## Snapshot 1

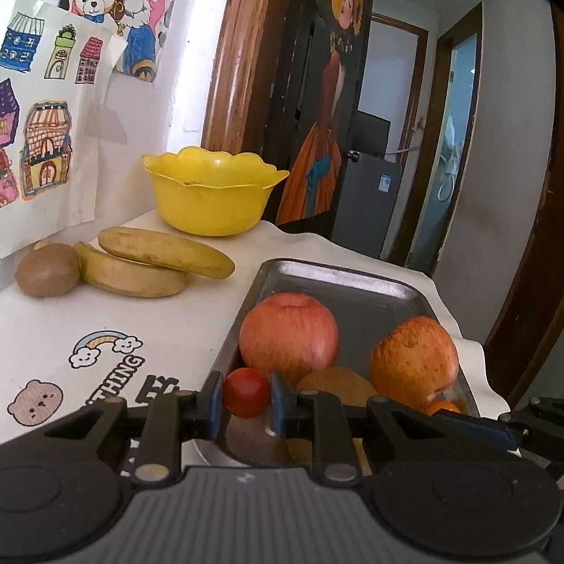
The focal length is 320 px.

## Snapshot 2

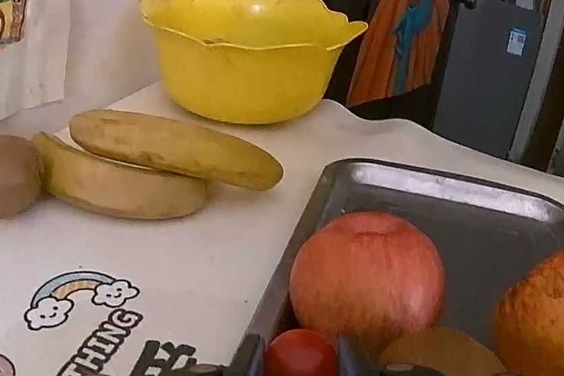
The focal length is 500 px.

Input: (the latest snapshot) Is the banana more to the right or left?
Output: left
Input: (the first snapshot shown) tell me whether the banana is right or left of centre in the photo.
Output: left
